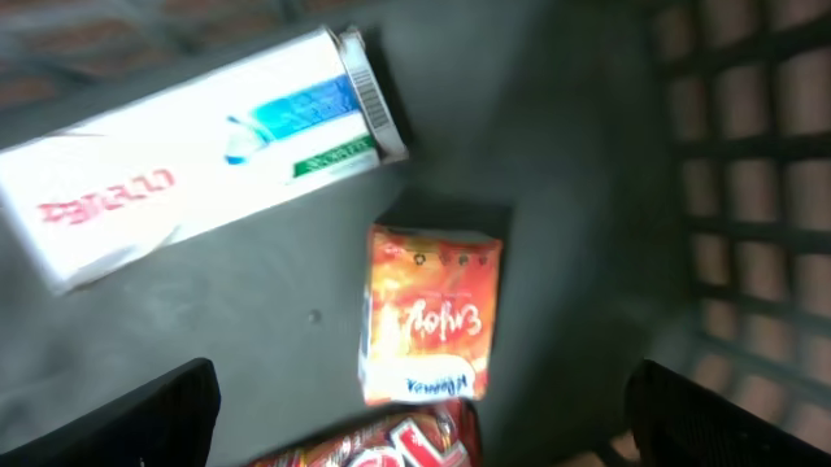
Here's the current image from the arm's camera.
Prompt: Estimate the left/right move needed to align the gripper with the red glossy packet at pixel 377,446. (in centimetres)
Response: For the red glossy packet at pixel 377,446: 1.8cm left.

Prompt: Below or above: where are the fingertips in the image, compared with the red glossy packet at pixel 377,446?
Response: In the image, the fingertips are above the red glossy packet at pixel 377,446.

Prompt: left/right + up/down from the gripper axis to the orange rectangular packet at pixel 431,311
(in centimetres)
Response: Aligning the claw with the orange rectangular packet at pixel 431,311 in the gripper's frame takes 0.6cm right and 3.1cm down.

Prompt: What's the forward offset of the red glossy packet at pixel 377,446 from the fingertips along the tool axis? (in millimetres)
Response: 60mm ahead.

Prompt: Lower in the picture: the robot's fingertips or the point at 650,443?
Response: The point at 650,443 is lower in the picture.

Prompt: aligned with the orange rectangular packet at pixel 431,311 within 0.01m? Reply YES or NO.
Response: NO

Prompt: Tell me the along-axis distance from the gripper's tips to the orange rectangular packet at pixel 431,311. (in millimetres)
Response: The orange rectangular packet at pixel 431,311 is 68mm ahead.

